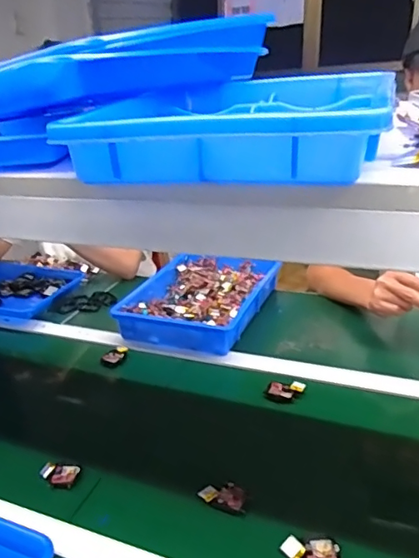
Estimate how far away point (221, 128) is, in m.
0.412
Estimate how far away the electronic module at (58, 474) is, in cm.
71.7
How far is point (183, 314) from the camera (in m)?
1.085
